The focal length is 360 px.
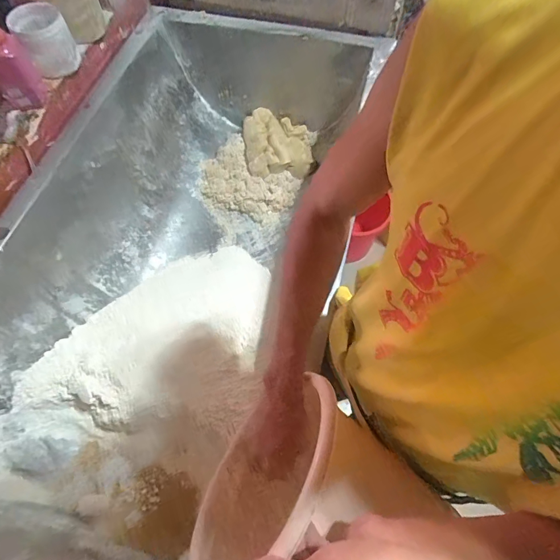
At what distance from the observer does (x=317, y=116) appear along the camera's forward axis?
119.9 cm

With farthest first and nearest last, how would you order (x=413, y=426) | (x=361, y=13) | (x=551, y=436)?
(x=361, y=13) > (x=413, y=426) > (x=551, y=436)

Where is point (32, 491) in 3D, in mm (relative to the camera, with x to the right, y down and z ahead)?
(-541, 464, 785)

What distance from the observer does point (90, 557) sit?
0.619 meters

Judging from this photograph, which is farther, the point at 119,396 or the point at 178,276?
the point at 178,276

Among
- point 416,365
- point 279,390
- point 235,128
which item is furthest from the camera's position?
point 235,128

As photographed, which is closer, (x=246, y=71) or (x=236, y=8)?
(x=236, y=8)

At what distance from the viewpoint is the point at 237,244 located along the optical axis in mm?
1115

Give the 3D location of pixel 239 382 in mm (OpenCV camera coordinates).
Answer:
(-85, 217, 760)

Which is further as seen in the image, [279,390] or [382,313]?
[279,390]

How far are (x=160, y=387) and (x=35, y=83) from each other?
724 millimetres

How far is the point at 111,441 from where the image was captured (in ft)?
2.789

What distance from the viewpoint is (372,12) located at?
90.2cm

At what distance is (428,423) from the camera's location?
1.137 feet

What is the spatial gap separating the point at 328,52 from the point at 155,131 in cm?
55.6

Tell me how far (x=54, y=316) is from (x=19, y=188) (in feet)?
0.959

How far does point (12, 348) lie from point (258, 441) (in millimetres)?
629

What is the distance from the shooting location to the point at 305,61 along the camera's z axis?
1.078 m

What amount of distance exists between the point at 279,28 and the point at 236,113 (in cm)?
32.2

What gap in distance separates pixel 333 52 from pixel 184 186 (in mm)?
594

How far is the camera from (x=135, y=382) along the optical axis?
2.632ft

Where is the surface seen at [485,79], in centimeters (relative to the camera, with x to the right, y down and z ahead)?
(11.3, -11.0, 19.7)

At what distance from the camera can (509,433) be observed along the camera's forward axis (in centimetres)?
25.1
